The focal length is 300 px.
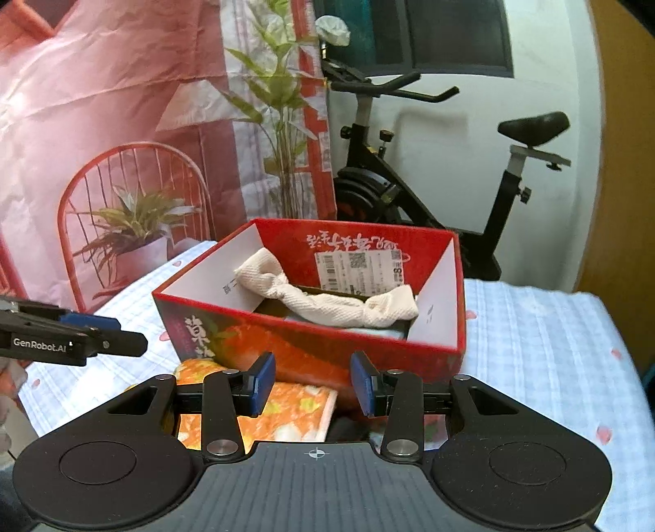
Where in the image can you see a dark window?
(458, 37)

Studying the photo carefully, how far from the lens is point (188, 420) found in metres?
0.217

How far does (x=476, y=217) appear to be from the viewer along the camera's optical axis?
1.139 m

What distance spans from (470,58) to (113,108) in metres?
1.356

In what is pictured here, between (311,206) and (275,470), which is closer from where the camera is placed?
(275,470)

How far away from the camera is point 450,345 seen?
0.687 feet

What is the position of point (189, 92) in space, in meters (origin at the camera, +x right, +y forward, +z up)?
(-0.313, 0.615, 0.494)

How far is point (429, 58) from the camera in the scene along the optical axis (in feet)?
3.408

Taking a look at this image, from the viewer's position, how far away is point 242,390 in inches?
3.67

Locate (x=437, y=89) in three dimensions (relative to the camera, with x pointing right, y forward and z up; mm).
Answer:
(521, 1001, 823)

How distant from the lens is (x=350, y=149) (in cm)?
111.4

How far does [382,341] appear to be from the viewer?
0.688 ft

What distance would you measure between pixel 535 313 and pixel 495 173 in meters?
0.873

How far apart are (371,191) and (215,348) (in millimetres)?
975

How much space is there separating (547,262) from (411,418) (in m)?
1.325

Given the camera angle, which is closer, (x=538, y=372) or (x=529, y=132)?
(x=538, y=372)

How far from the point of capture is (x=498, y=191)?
2.609 ft

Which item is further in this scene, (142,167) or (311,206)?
(311,206)
